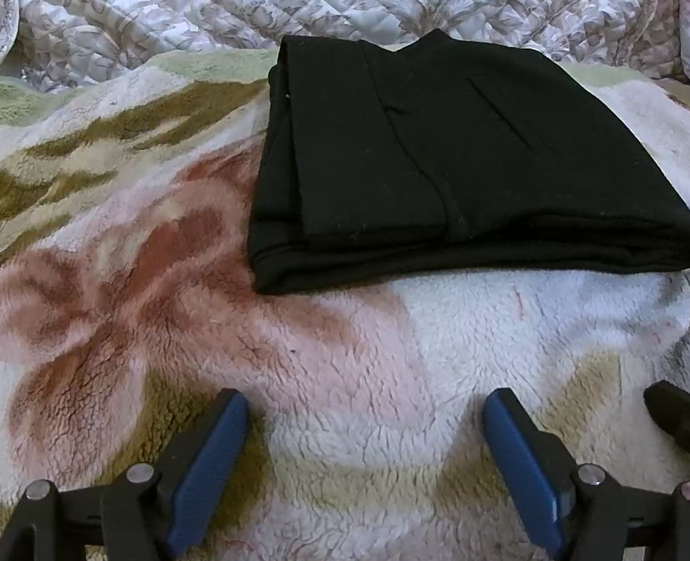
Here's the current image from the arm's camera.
measured depth of the fleece flower blanket located at (129, 311) ... 5.5 inches
the black pants located at (444, 167) distance from lens ... 5.9 inches
pixel (625, 393) vs pixel (204, 520) closest ... pixel (204, 520)
distance between the black pants located at (444, 167) and pixel (452, 476) ... 4.5 inches
